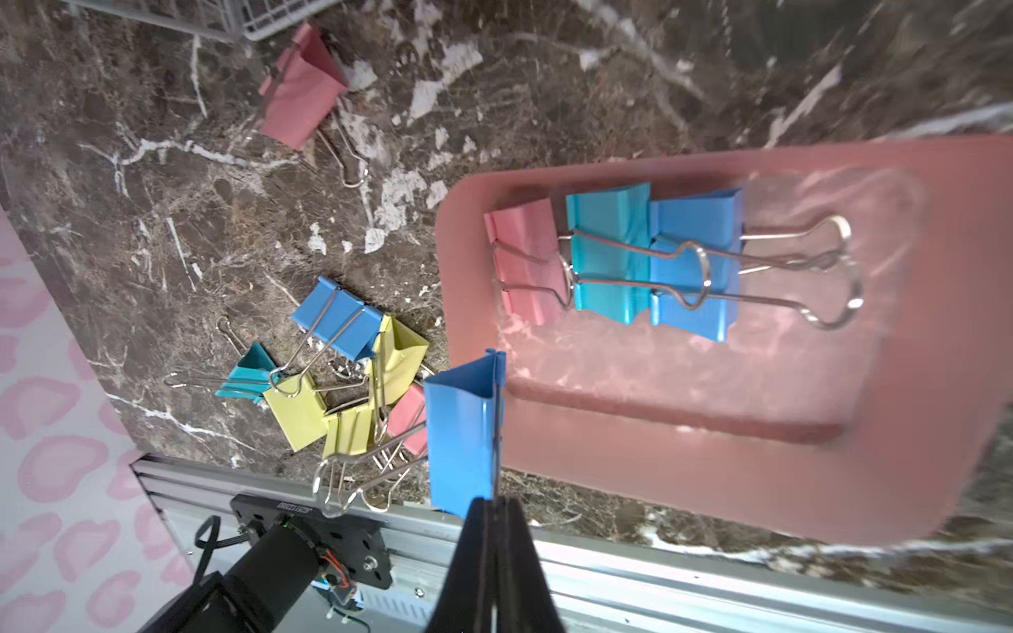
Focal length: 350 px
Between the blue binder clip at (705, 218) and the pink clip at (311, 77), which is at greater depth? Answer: pink clip
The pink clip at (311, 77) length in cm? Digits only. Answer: 5.1
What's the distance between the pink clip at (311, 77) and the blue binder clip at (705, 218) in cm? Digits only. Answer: 18.5
